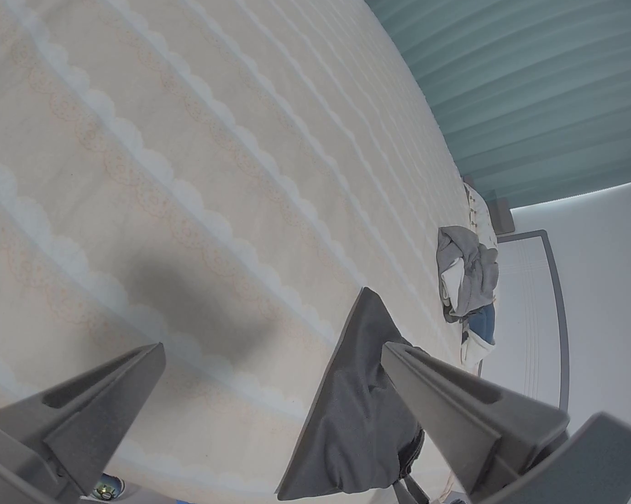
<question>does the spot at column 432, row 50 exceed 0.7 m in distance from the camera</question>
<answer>yep</answer>
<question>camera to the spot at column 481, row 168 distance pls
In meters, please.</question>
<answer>1.477 m</answer>
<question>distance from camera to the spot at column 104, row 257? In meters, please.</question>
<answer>0.097 m</answer>
